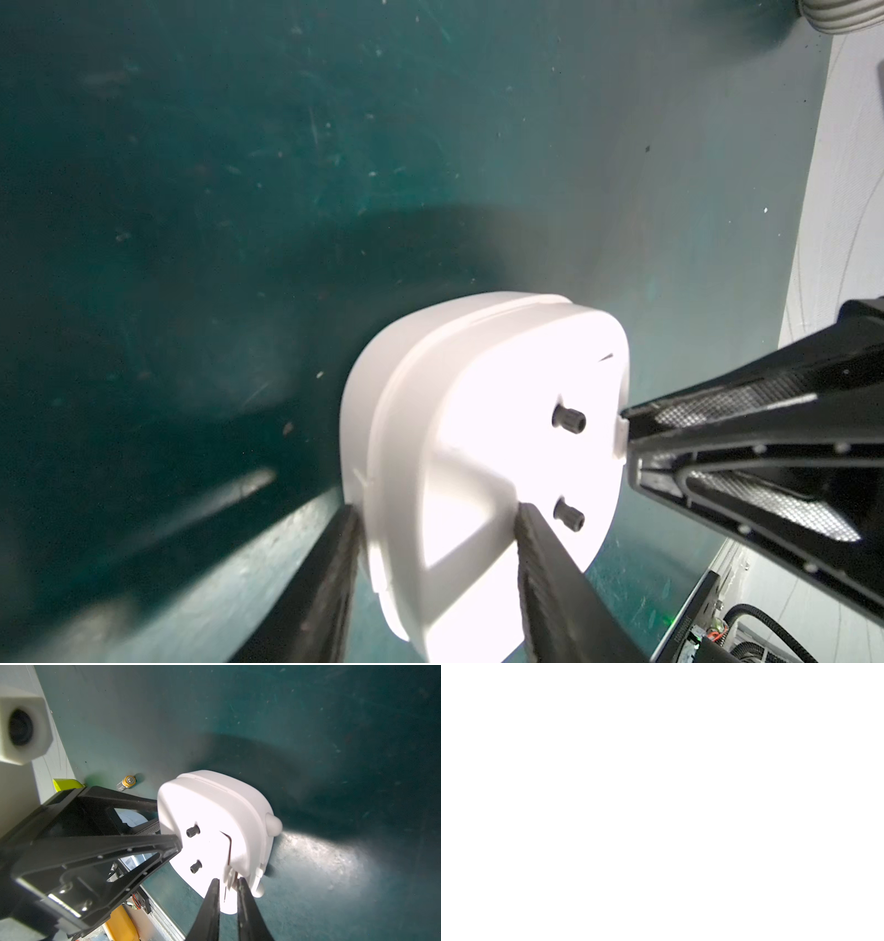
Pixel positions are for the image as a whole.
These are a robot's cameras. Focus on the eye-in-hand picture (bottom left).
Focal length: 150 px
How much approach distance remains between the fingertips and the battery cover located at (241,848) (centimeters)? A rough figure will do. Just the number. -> 1
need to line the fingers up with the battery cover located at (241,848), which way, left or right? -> right
